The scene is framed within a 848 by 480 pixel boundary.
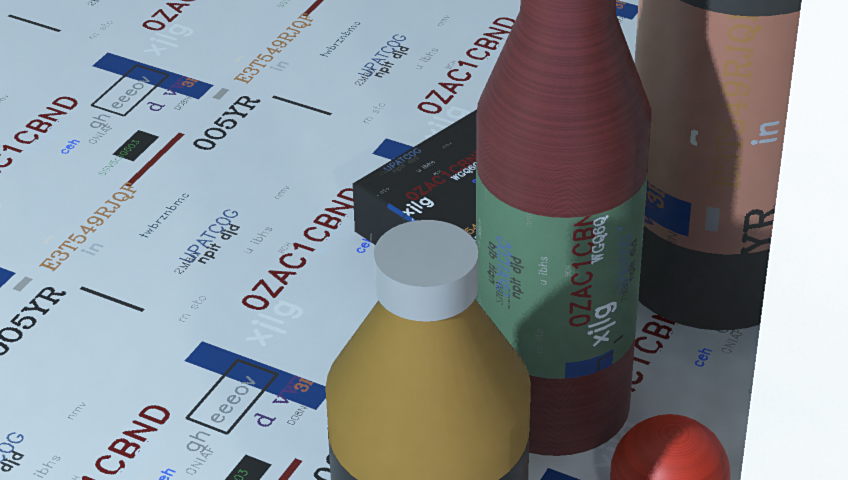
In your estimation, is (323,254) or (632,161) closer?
(632,161)

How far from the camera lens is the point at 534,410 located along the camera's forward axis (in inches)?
28.83

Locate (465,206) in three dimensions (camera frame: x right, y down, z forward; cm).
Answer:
(1.7, -1.4, 81.8)

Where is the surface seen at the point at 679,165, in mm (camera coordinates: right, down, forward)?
(97, -28, 754)

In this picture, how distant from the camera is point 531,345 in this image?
0.712m

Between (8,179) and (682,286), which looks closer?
(682,286)

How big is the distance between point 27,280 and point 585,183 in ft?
0.908

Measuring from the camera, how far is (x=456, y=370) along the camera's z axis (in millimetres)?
574

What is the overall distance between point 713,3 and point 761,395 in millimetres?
234

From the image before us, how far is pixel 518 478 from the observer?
0.606 metres

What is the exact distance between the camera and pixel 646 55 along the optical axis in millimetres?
743

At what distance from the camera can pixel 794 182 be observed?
46.2 centimetres

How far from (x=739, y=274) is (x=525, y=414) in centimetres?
21.1

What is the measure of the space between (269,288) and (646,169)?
20.1 cm

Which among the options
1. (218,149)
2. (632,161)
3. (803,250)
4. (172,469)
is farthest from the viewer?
(218,149)

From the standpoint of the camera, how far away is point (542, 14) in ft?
2.103

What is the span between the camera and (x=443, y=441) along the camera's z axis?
57.7cm
